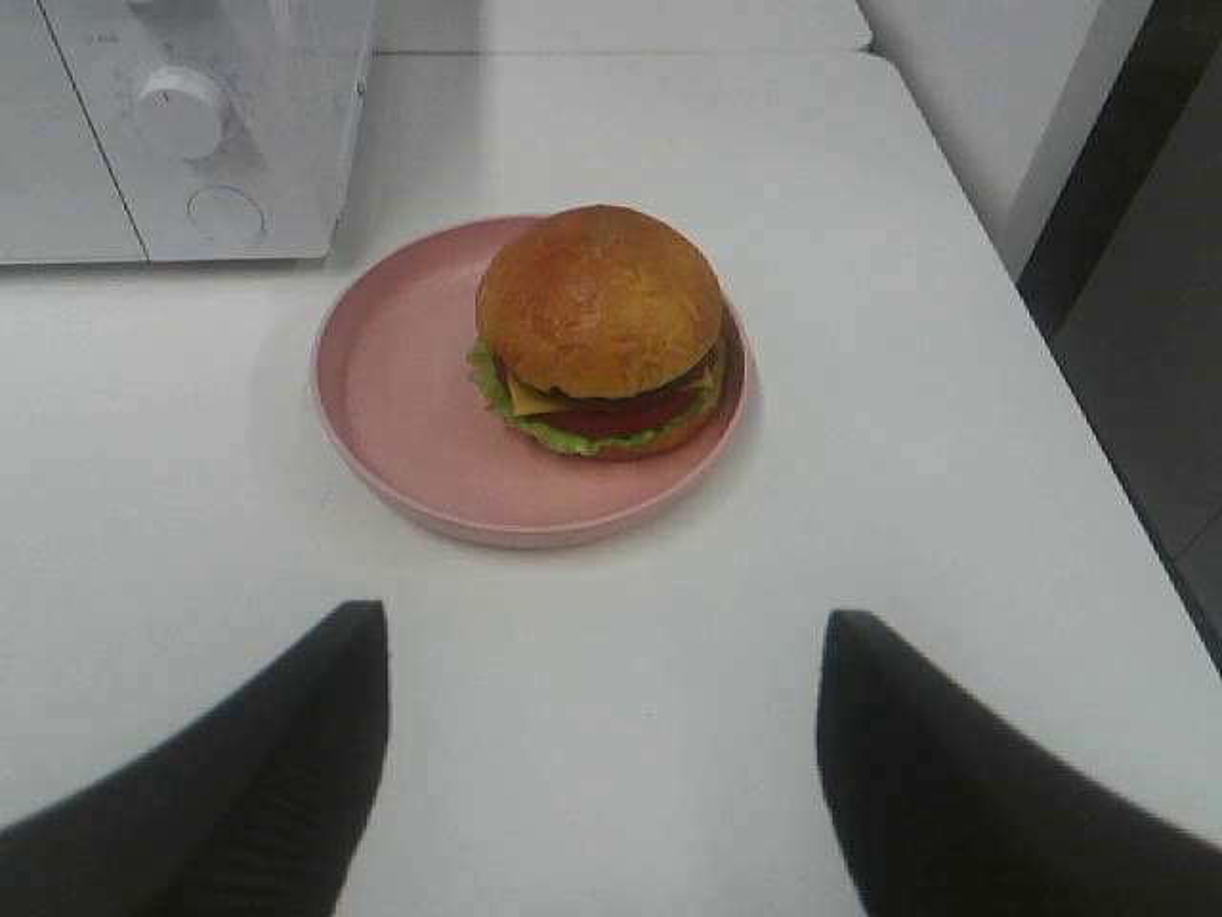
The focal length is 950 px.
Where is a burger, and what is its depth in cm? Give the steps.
Pixel: (596, 354)
Edges: (585, 455), (616, 207)
Span in the image = √((616 - 585)² + (455 - 207)²) = 250 px
Actual span ≈ 10.7 cm
Depth = focal length × actual span / span in the image = 950 × 10.7 / 250 = 40.7 cm
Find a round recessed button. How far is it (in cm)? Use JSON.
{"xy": [222, 211], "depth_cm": 47.7}
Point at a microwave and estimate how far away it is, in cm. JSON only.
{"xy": [176, 128], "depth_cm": 42.2}
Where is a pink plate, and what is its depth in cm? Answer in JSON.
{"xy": [409, 421], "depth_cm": 45.0}
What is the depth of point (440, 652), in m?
0.377
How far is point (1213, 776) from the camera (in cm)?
34.8
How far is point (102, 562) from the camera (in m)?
0.404
